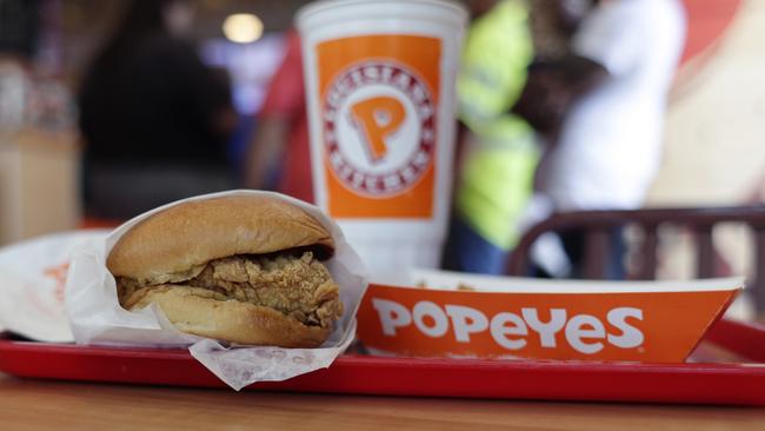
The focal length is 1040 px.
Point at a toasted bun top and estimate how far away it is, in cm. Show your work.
Location: (213, 236)
Edges: (110, 254), (314, 219)
Apparent size = √((314 − 110)² + (254 − 219)²) = 207 px
Physical size ≈ 11.0 cm
Distance = focal length × physical size ÷ apparent size = 1040 × 11.0 ÷ 207 = 55.3 cm
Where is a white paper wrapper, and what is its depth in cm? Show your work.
Location: (214, 356)
Edges: (66, 304), (353, 320)
Apparent size = √((353 − 66)² + (320 − 304)²) = 287 px
Physical size ≈ 15.5 cm
Distance = focal length × physical size ÷ apparent size = 1040 × 15.5 ÷ 287 = 56.2 cm
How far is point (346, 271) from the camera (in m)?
0.613
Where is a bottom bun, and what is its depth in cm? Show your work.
Location: (228, 318)
Edges: (134, 294), (325, 339)
Apparent size = √((325 − 134)² + (339 − 294)²) = 196 px
Physical size ≈ 10.3 cm
Distance = focal length × physical size ÷ apparent size = 1040 × 10.3 ÷ 196 = 54.7 cm
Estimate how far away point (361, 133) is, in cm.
69.4
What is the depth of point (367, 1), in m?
0.693
